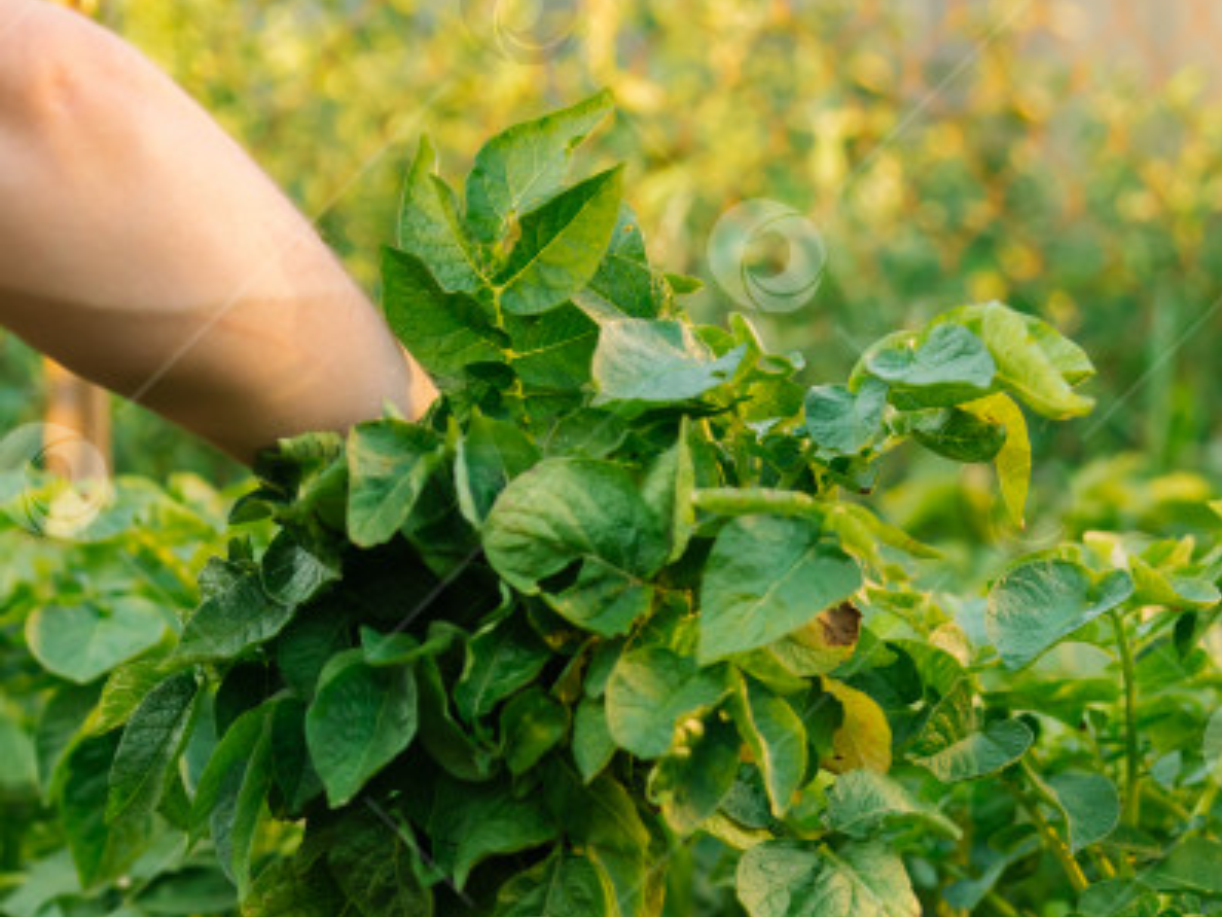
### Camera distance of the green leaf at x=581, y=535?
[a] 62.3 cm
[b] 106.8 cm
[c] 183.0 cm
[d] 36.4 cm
b

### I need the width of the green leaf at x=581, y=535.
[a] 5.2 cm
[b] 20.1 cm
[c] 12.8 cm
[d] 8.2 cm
a

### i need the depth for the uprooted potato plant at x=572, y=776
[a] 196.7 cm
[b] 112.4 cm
b

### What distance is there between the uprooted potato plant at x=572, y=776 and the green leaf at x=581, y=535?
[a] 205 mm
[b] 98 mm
b

